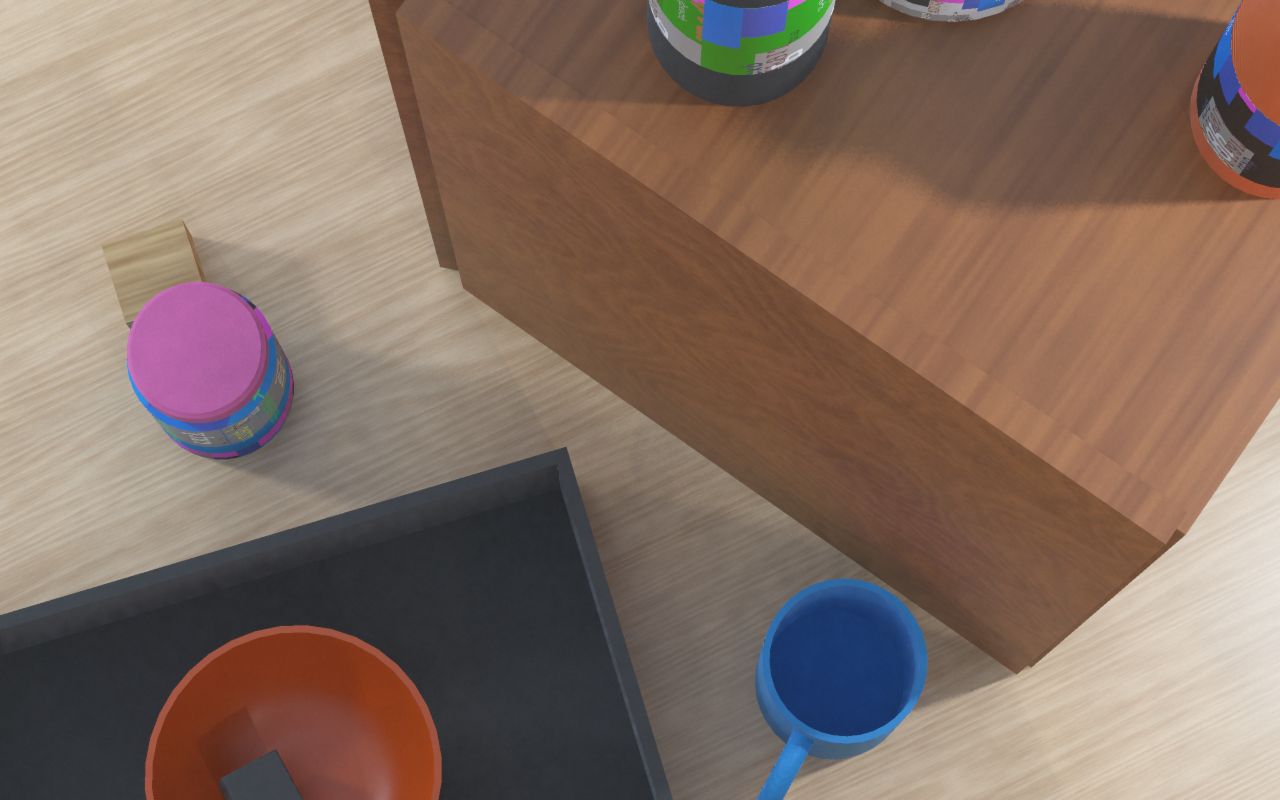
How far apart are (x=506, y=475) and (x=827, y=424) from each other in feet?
0.750

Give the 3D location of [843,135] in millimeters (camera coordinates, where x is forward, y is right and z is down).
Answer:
(1145, 66, -86)

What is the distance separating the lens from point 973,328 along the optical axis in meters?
1.134

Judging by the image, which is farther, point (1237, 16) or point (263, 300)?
point (263, 300)

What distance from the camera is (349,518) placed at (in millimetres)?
1499

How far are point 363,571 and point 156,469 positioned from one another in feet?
0.343

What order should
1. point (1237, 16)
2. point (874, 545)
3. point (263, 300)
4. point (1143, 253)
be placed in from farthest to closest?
1. point (263, 300)
2. point (874, 545)
3. point (1143, 253)
4. point (1237, 16)

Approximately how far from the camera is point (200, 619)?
1.564 m

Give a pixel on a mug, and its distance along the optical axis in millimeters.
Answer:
(837,674), 1559 millimeters

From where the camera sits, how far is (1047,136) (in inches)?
45.06

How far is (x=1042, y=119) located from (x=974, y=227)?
0.043m

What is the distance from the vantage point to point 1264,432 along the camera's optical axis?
1.582 metres

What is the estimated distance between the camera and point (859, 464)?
134.6 centimetres

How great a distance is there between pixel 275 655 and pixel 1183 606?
15.87 inches

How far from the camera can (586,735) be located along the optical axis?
155.6 centimetres

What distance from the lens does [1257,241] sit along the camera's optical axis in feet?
3.736

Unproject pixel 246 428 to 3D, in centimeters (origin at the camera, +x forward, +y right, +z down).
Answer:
(152.0, -17.0, 1.2)

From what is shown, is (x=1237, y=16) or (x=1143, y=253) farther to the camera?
(x=1143, y=253)
